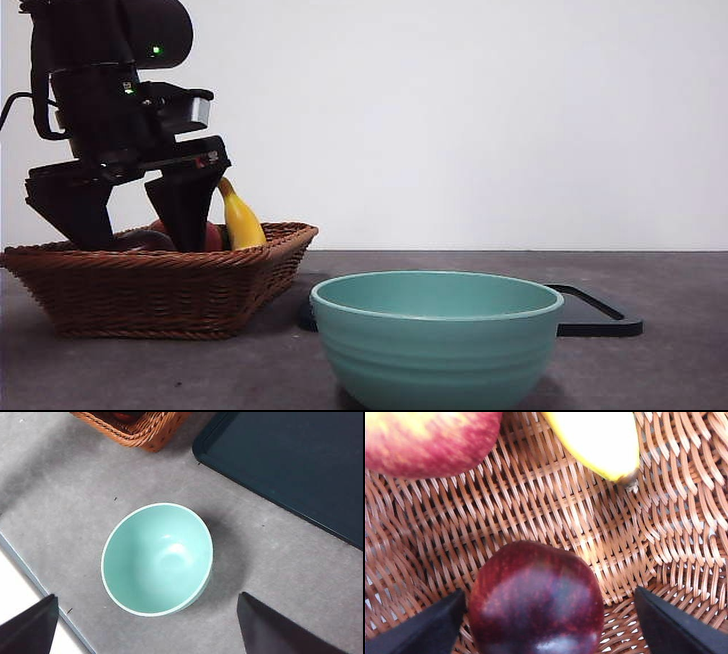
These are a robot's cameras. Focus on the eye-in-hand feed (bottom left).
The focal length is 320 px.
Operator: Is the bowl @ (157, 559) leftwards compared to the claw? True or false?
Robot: False.
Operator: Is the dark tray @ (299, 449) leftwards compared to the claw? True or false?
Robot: False.
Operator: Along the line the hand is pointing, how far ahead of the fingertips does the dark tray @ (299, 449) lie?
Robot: 27.1 centimetres.
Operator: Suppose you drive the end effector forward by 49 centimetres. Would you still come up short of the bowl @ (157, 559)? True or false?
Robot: False.
